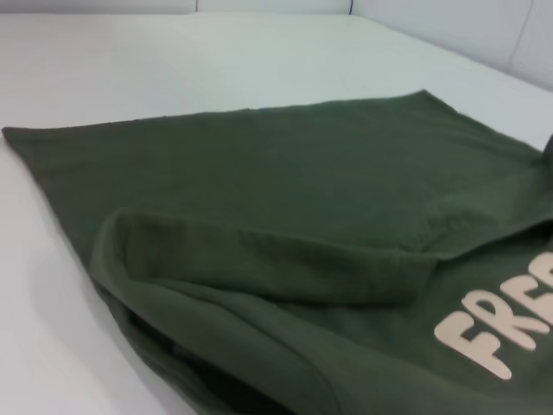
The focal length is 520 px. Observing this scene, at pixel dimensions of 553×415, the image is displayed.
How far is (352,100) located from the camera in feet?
2.166

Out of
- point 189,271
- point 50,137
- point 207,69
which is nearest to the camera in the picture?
point 189,271

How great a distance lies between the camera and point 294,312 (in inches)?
12.11

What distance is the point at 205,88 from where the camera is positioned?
62.2cm

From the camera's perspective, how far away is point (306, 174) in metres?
0.468

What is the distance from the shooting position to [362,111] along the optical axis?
63.3cm

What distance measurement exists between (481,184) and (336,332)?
10.76 inches

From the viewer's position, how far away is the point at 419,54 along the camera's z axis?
37.00 inches

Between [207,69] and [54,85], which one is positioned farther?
[207,69]

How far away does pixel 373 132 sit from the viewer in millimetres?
578

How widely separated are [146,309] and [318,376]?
0.301ft

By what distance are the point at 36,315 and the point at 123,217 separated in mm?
71

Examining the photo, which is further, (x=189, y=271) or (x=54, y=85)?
(x=54, y=85)

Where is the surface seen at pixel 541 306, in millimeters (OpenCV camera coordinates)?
(177, 62, 348)

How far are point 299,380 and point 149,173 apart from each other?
0.801 feet

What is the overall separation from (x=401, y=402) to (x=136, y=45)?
0.625 meters

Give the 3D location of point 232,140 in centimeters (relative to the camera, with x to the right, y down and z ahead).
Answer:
(-3.7, -6.8, 50.6)

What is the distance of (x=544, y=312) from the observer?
1.124 feet

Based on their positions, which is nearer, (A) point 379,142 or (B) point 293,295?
(B) point 293,295

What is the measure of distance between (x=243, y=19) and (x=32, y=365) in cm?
81.9

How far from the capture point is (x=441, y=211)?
435 mm

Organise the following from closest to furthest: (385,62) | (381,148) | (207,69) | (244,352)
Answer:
1. (244,352)
2. (381,148)
3. (207,69)
4. (385,62)

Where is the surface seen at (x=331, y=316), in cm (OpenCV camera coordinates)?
(3.6, 6.2, 31.1)
